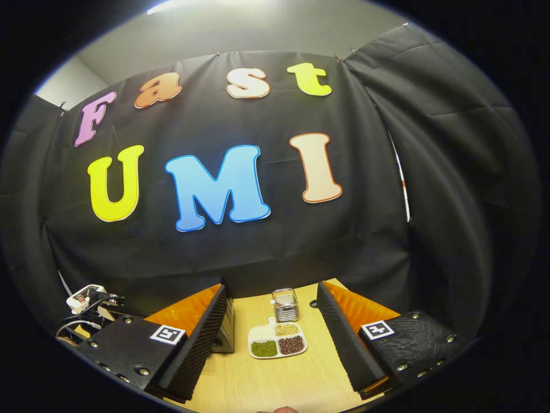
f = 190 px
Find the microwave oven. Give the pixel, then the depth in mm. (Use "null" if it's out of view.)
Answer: null
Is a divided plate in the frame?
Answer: yep
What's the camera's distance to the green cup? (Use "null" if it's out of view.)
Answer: null
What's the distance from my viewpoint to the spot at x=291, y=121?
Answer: Looks like 639mm.
